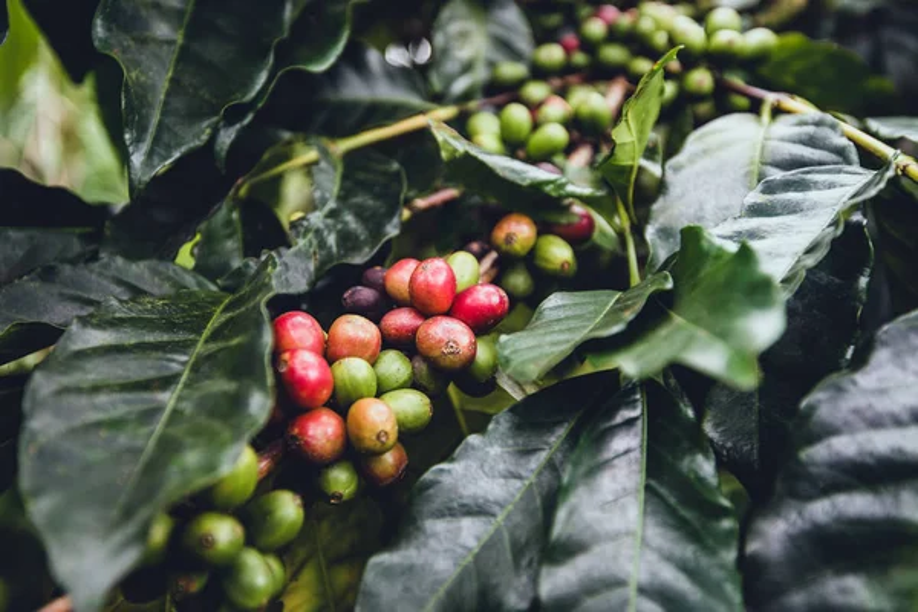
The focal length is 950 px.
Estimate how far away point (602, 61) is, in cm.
34.3
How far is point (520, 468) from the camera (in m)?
0.231
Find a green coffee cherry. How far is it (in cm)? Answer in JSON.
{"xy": [234, 482], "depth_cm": 20.2}
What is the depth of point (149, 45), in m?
0.262
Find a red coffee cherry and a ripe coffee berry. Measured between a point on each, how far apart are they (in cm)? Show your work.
Red coffee cherry: at (306, 378), depth ~ 21.9 cm
Ripe coffee berry: at (445, 343), depth ~ 23.4 cm
Gap in the image plane ~ 3.3 cm
Depth gap = 23.4 - 21.9 = 1.5 cm
Distance = sqrt(gap in the image plane**2 + depth gap**2) = sqrt(3.3**2 + 1.5**2) = 3.6 cm
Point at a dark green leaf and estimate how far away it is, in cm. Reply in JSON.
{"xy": [736, 169], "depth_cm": 28.0}
